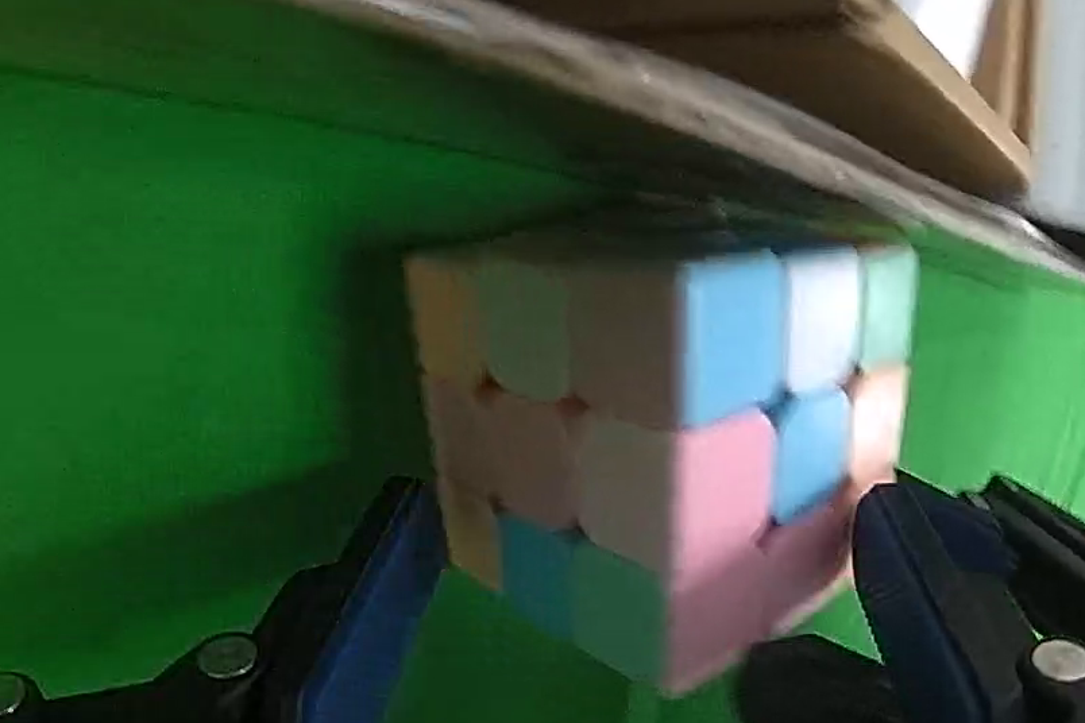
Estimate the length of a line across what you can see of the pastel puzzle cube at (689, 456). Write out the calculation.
Physical span ≈ 7.2 cm
Endpoints: (432, 456), (898, 456)
Span in pixels = 898 - 432 = 466 px
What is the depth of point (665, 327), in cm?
9.2
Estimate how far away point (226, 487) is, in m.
0.106
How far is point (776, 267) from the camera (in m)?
0.101
